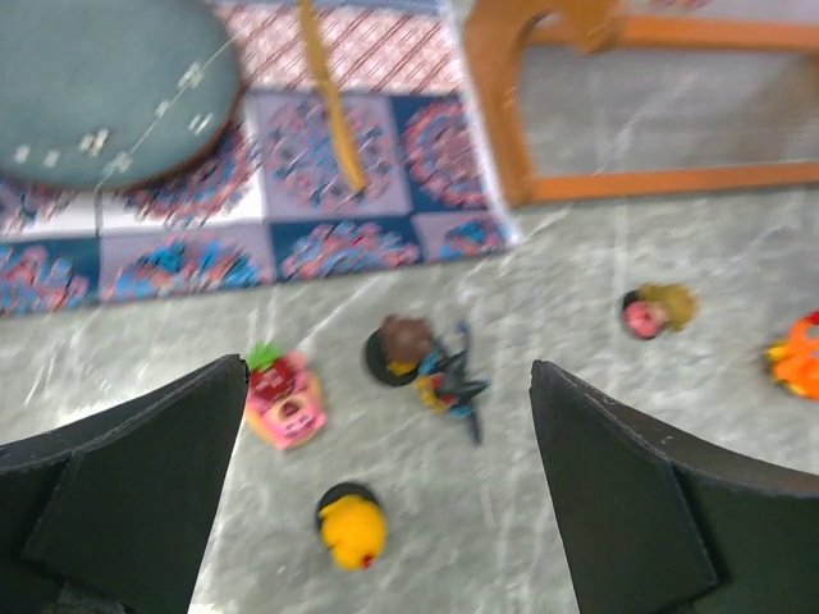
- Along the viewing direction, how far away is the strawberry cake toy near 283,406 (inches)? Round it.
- That's 12 inches.
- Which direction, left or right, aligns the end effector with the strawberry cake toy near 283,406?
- Left, as far as I can tell.
